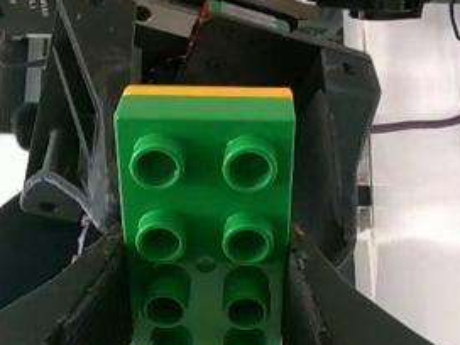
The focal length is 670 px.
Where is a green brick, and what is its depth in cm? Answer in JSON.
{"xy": [203, 153], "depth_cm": 11.8}
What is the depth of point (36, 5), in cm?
28.5
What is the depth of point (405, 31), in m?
0.782
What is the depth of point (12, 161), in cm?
426.1
